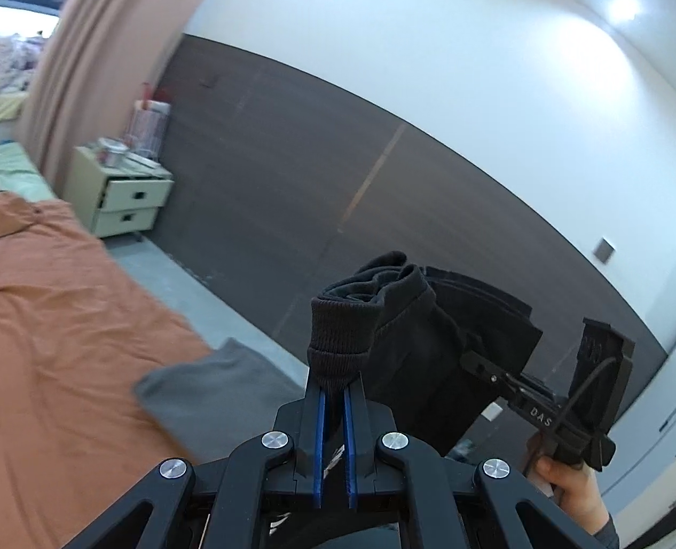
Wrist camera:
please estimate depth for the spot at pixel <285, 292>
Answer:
Approx. 1.40 m.
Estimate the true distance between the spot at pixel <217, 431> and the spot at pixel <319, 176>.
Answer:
Approx. 1.05 m.
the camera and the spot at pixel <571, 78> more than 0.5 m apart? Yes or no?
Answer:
Yes.
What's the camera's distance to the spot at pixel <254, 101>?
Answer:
Approx. 1.25 m.
